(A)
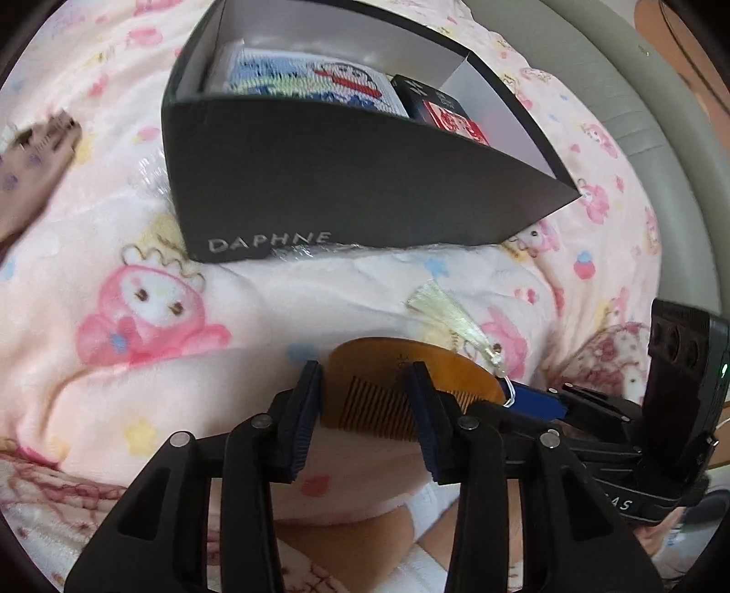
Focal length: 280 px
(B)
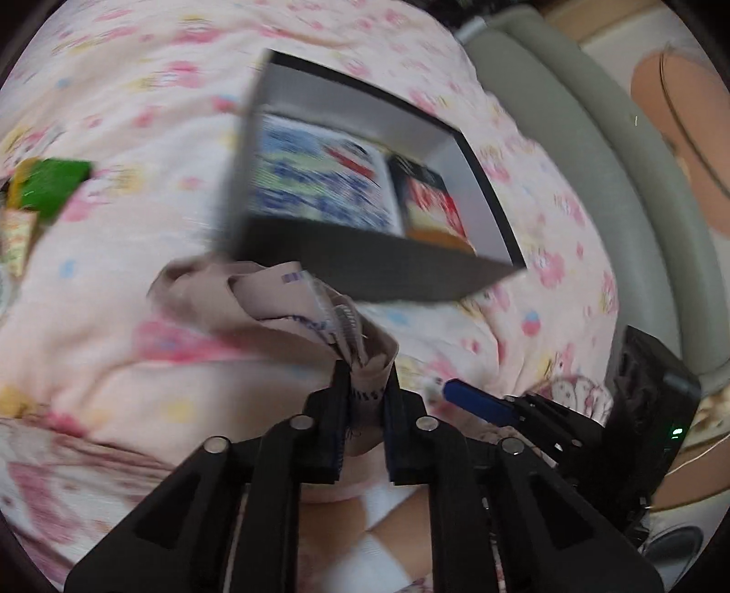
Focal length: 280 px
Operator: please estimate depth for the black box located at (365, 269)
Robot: 20.2 cm
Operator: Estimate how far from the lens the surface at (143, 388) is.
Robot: 12.7 cm
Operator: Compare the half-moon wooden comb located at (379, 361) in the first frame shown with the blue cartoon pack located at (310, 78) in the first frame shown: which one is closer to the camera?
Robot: the half-moon wooden comb
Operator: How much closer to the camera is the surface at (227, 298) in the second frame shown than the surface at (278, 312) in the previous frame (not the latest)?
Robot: 5.4 cm
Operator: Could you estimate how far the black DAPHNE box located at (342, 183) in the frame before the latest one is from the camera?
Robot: 11.6 cm
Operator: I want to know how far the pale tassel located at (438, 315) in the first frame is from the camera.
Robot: 16.5 cm
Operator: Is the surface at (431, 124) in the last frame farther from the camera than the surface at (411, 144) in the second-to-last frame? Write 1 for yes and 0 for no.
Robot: 1
